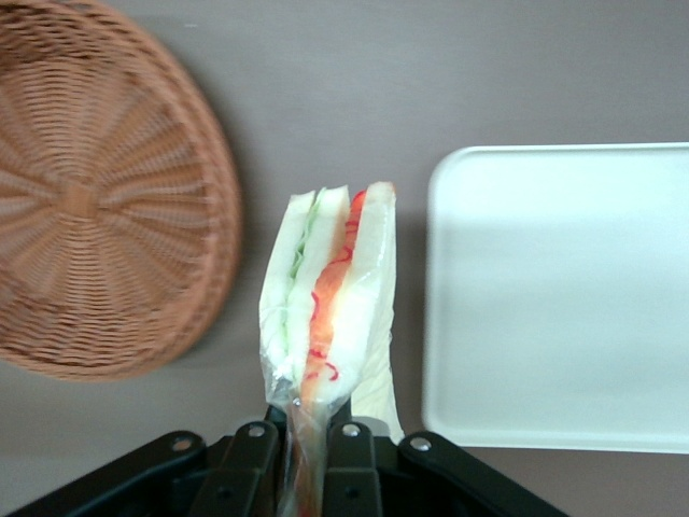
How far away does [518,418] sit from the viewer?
375mm

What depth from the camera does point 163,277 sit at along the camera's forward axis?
357 mm

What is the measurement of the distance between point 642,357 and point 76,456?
554 millimetres

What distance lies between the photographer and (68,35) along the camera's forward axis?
0.293m

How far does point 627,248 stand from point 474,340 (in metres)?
0.141

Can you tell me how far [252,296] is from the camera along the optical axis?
0.368 m

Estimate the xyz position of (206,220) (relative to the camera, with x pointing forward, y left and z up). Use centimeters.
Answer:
(33.9, 11.5, 3.6)

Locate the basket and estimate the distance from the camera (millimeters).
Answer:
(98, 206), 346 millimeters

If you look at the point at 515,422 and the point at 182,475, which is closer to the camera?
the point at 182,475

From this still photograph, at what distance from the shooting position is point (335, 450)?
10.7 centimetres

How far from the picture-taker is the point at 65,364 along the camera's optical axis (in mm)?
349

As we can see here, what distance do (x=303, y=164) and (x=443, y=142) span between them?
0.111m

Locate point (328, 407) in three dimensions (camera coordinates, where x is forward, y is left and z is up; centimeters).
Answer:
(12.5, 0.6, -4.3)

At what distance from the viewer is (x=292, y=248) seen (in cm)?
16.7

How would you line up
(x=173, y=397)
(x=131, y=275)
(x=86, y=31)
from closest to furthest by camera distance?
(x=86, y=31) < (x=131, y=275) < (x=173, y=397)

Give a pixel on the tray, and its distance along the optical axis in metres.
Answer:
(560, 296), 0.343 metres

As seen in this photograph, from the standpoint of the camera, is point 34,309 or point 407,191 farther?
point 34,309

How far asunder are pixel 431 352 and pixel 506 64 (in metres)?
0.237

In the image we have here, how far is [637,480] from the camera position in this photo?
0.385 meters

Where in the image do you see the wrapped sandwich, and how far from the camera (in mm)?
(328, 317), 142 mm
